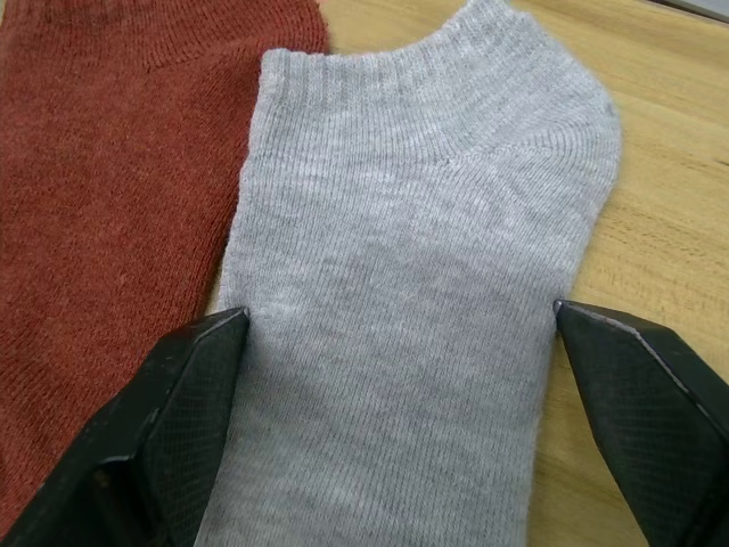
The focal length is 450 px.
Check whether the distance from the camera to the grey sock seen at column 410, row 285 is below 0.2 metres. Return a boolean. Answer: True
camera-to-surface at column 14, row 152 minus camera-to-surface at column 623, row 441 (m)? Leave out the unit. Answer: 0.033
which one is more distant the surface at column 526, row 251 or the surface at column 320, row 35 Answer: surface at column 320, row 35
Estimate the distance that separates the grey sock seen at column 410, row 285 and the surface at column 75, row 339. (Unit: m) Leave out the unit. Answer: 0.075
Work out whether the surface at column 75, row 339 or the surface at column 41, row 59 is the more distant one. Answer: surface at column 41, row 59
